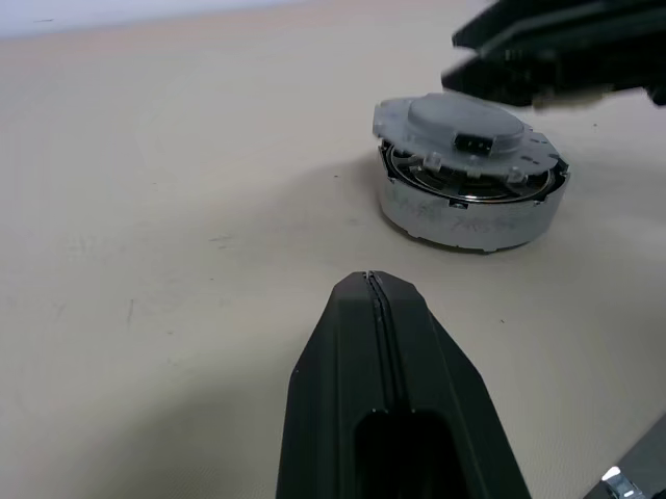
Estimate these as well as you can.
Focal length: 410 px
What distance is the grey domed lid near x=462, y=123 from the camera at? Give it in inches. Reply in plain English.
Measured from the camera, the grey domed lid near x=462, y=123 is 7.4 inches away.

Judge whether the motor housing near x=466, y=172 lies more than 10 inches away from the camera.
No.

Please determine how far apart the motor housing near x=466, y=172 and the grey domed lid near x=462, y=123 are. Give it in inches. Reply in plain English.
A string stretched from the motor housing near x=466, y=172 to the grey domed lid near x=462, y=123 would measure 1.0 inches.

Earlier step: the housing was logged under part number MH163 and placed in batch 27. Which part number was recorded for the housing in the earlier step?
Part number MH163.

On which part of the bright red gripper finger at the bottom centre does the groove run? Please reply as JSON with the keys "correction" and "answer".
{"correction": "The gripper finger at the bottom centre is black, not bright red.", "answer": "The groove runs lengthwise along the middle of the finger, starting at its tip."}

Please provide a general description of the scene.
A round grey housing with a lid lying loosely on top rests on a pale, lightly marked surface. A black gripper finger points into the view from the bottom centre, and another dark, blurred object reaches in from the upper right.

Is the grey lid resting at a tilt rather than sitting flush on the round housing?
Yes, the lid is tilted on top of the housing.

What is the distance between the camera and the spot at pixel x=542, y=227? Give it in inches. Reply in plain English.
The spot at pixel x=542, y=227 sits 7.6 inches from the camera.

